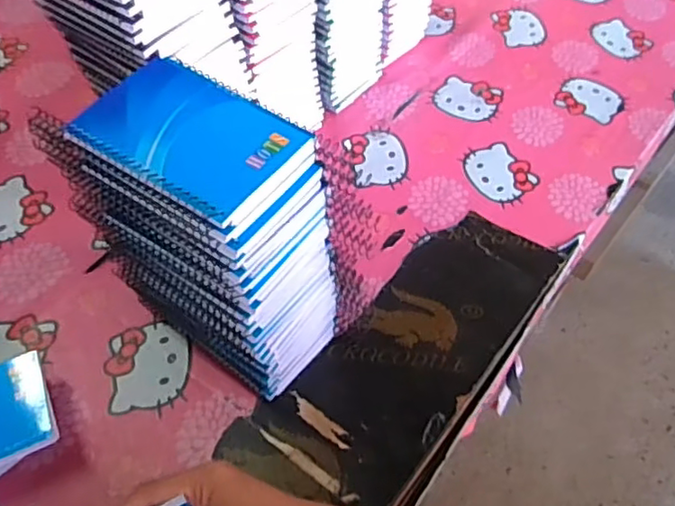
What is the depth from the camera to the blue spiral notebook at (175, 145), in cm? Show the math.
Opposite edges: (98, 100), (272, 203)
Real span parallel to the image plane ≈ 12.6 cm
Span in pixels = √((272 − 98)² + (203 − 100)²) = 202 px
Focal length ≈ 610 px
Depth = focal length × real span ÷ span in pixels = 610 × 12.6 ÷ 202 = 38.0 cm
